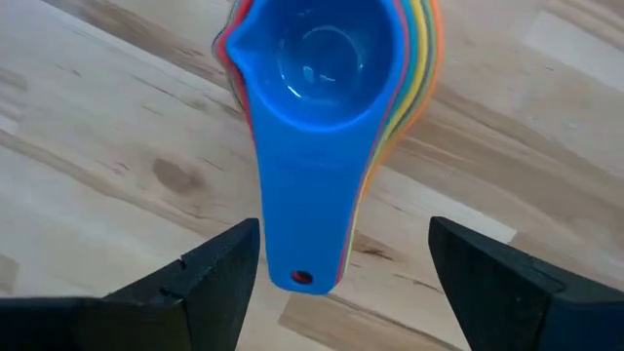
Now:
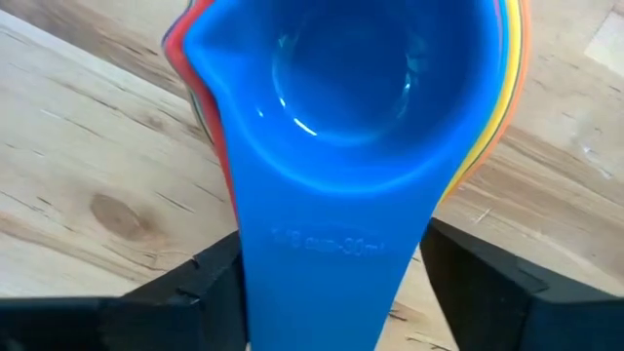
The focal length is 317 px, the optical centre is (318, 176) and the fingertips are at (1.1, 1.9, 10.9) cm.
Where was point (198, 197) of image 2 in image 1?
[230, 160]
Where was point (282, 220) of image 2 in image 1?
[284, 148]
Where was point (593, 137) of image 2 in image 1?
[534, 107]
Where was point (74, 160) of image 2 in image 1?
[142, 133]
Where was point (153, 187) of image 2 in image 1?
[198, 153]
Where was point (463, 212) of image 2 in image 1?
[434, 170]
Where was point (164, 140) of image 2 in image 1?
[205, 118]
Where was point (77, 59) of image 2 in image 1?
[146, 60]
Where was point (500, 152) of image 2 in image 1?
[459, 120]
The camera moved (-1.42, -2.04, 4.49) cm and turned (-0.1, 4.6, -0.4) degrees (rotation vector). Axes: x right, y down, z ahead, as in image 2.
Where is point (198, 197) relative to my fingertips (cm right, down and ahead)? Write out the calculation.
Same point in image 1: (230, 160)
Lens distortion: small
Corrected for the turn = (230, 160) rotated by (0.1, -4.6, 0.4) degrees = (202, 158)
Disparity in y = 158 − 197 = -39 px
Pixels from centre = 158 − 176 = -18 px
Depth = (focal length × move down − pixels from centre × move ahead) / disparity = (317 × (-2.04) − (-18) × 4.49) / (-39) = (-646.68 − (-80.82)) / (-39) = -565.86 / (-39) = 14.5 cm
Right of the camera = (x − centre x) × depth / focal length = (198 − 318) × 14.5 / 317 = -5.5 cm
Down from the camera = (y − centre y) × depth / focal length = (197 − 176) × 14.5 / 317 = 1.0 cm
From the fingertips = (right, down, depth) − fingertips = (-5.5, 1.0, 14.5) − (1.1, 1.9, 10.9) = (-6.6, -0.9, 3.6) cm
If I closed now, would that point be between the fingertips? no
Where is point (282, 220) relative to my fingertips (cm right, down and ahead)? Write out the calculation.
Same point in image 1: (284, 148)
Lens distortion: small
Corrected for the turn = (284, 148) rotated by (0.1, -4.6, 0.4) degrees = (258, 147)
Disparity in y = 147 − 220 = -73 px
Pixels from centre = 147 − 176 = -29 px
Depth = (focal length × move down − pixels from centre × move ahead) / disparity = (317 × (-2.04) − (-29) × 4.49) / (-73) = (-646.68 − (-130.21)) / (-73) = -516.47 / (-73) = 7.1 cm
Right of the camera = (x − centre x) × depth / focal length = (282 − 318) × 7.1 / 317 = -0.8 cm
Down from the camera = (y − centre y) × depth / focal length = (220 − 176) × 7.1 / 317 = 1.0 cm
From the fingertips = (right, down, depth) − fingertips = (-0.8, 1.0, 7.1) − (1.1, 1.9, 10.9) = (-1.9, -0.9, -3.8) cm
If I closed now, would that point be between the fingertips? no
